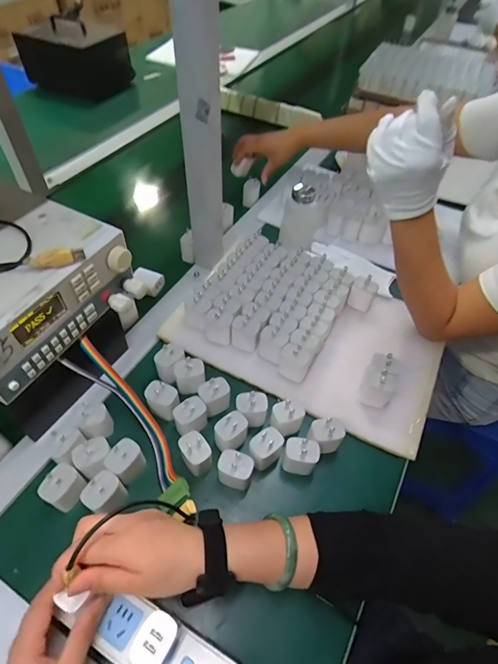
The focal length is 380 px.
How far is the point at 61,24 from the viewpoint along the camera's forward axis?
1064 millimetres

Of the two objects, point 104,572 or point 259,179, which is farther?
point 259,179

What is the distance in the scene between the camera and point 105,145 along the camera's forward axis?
924mm

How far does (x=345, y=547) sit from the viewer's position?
16.42 inches

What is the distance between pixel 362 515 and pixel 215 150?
0.502 metres

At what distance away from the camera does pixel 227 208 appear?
77.4cm

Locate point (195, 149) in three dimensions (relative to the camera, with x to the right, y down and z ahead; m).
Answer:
(-0.074, -0.253, 0.534)

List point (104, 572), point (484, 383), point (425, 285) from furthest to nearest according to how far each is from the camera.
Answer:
1. point (484, 383)
2. point (425, 285)
3. point (104, 572)

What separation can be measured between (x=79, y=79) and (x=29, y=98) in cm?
17.0

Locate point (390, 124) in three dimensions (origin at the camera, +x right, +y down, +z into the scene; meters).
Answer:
(0.163, -0.240, 0.445)

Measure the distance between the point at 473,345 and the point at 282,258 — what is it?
1.290 ft

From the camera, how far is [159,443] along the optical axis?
504 mm

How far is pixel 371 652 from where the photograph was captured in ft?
1.581

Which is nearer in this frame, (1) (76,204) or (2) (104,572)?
(2) (104,572)

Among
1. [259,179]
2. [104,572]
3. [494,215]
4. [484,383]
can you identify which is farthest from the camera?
[259,179]

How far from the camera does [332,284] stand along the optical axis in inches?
23.97

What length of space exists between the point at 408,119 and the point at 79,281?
1.336 ft

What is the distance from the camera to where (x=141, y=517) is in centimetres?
36.8

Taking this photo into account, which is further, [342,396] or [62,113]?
[62,113]

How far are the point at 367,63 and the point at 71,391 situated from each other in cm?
109.2

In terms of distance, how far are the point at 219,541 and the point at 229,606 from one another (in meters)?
0.102

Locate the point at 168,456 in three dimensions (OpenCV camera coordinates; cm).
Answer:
(-10.4, 16.0, 49.6)

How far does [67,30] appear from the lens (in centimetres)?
105.2
